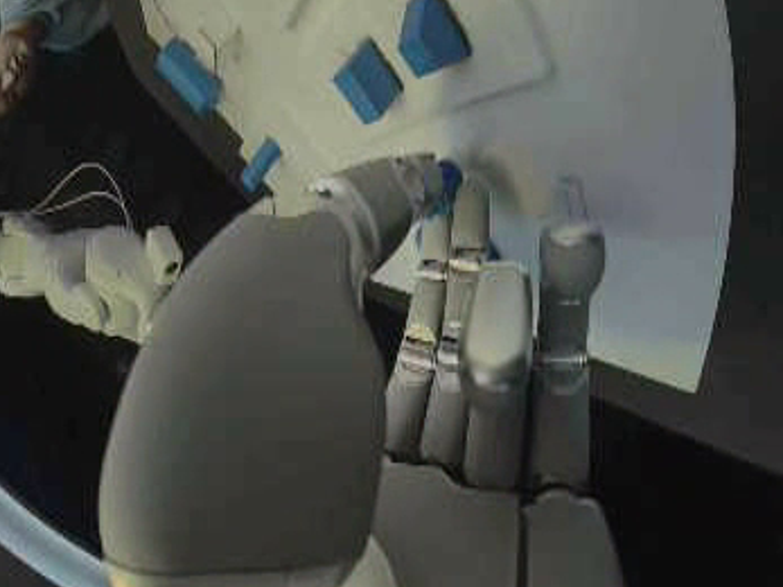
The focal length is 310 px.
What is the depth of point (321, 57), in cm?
13.6
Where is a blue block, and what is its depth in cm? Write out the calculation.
Position in the image: (432, 39)
Edges: (409, 2), (446, 66)
Size in the image = sqrt((446 - 409)^2 + (66 - 2)^2) = 74 px
Real size: about 2.0 cm
Depth = focal length * real size / size in the image = 310 * 2.0 / 74 = 8.4 cm
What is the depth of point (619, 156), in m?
0.078
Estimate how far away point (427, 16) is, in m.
0.075
